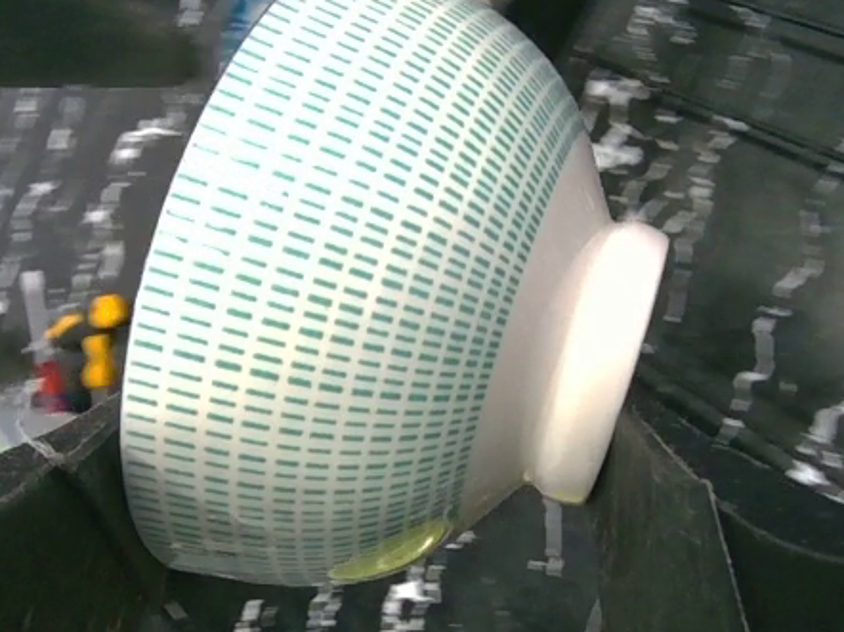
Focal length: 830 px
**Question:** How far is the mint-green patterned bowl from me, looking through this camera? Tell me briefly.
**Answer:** The camera is 101 millimeters from the mint-green patterned bowl.

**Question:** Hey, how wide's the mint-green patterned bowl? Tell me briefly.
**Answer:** I'd put it at 66 millimeters.

